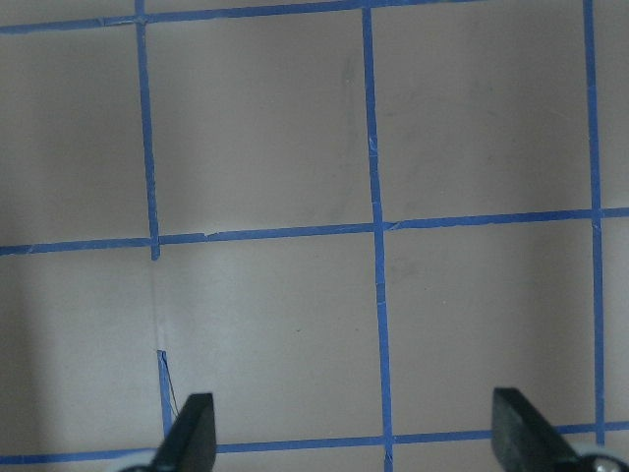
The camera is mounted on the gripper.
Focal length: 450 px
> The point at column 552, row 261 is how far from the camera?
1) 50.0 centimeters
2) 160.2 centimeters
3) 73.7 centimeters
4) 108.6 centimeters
1)
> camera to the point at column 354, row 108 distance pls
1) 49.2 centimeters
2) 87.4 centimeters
1)
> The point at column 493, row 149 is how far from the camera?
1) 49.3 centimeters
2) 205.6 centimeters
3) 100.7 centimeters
1)
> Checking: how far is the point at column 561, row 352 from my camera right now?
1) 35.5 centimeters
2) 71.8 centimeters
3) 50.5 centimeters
3)
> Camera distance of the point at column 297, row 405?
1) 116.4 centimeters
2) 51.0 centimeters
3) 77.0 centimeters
2)
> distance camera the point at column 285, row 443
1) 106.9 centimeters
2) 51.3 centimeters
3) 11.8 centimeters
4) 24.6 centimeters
2)
